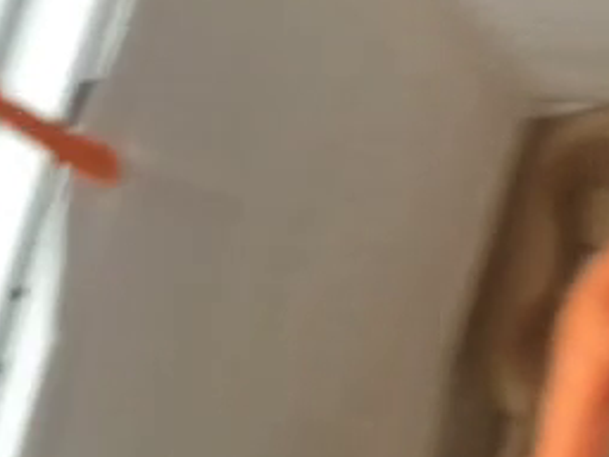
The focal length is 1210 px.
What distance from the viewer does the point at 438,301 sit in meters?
0.38

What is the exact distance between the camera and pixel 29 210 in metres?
0.40

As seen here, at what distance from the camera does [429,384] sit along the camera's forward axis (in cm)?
37.9

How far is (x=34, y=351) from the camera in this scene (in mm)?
395

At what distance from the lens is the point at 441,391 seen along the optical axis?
0.39 metres

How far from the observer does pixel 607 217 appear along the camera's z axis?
1.311 feet
